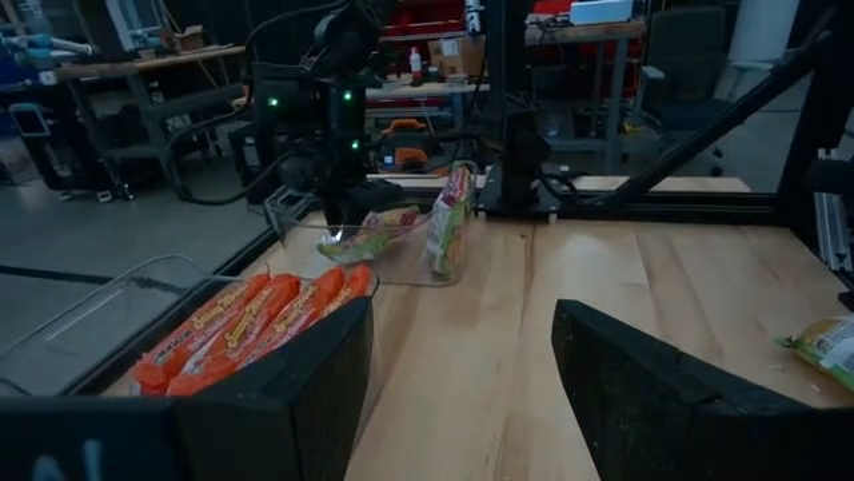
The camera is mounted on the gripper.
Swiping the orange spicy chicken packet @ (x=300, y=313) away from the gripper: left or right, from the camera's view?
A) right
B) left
B
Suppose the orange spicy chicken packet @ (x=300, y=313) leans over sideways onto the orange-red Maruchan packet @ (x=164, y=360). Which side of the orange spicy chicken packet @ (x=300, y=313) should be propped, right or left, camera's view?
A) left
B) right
A
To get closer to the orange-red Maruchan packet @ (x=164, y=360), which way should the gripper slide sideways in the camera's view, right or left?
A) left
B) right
A
